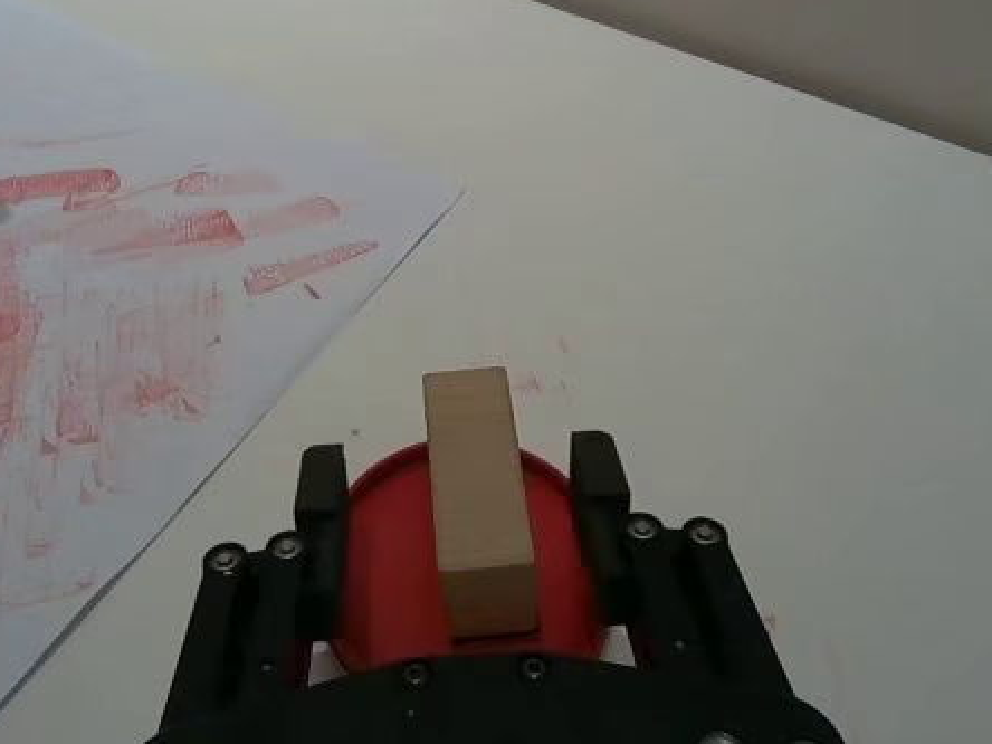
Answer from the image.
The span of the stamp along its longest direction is 1.8 inches.
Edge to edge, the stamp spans 0.6 inches.
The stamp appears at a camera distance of 5.9 inches.
